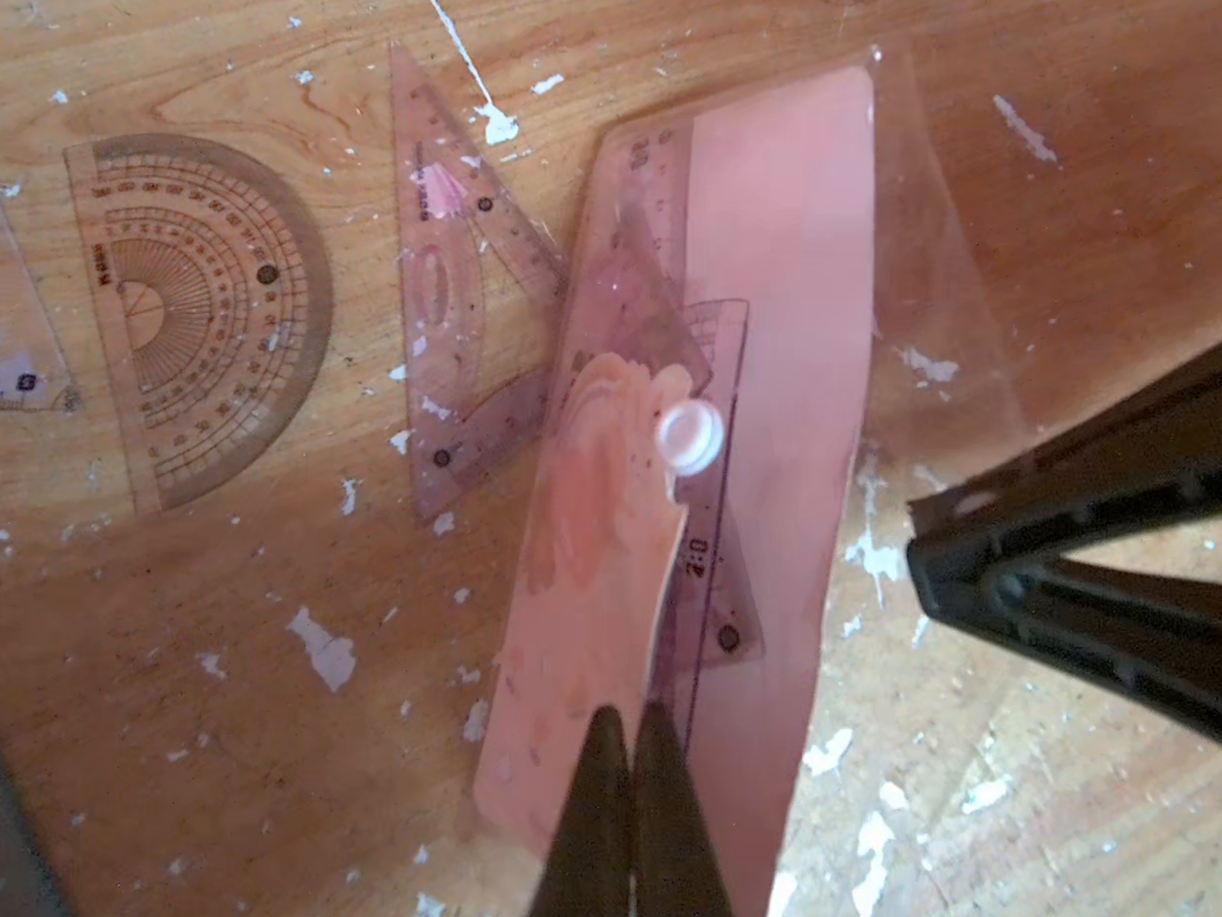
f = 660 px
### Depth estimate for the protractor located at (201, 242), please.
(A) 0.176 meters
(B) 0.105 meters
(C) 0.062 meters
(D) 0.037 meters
(A) 0.176 meters

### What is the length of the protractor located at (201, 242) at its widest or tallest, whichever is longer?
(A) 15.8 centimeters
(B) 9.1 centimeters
(B) 9.1 centimeters

